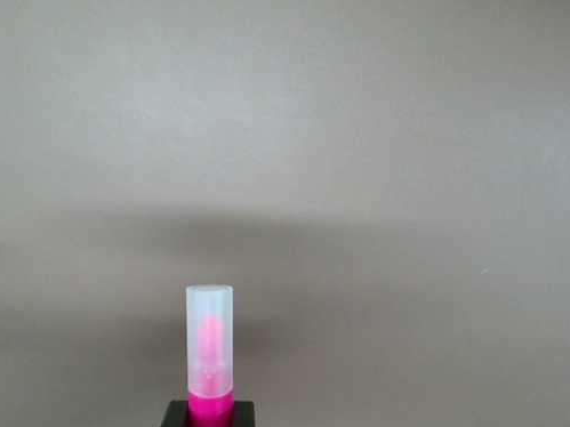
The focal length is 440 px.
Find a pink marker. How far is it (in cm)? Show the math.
Position in the image: (207, 301)
Opposite edges: (189, 407), (232, 407)
Apparent size = 232 - 189 = 43 px
Actual size: about 1.4 cm
Distance from the camera = focal length * actual size / apparent size = 440 * 1.4 / 43 = 14.3 cm
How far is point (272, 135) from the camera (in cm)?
33.2
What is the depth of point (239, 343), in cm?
36.7
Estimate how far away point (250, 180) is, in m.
0.339
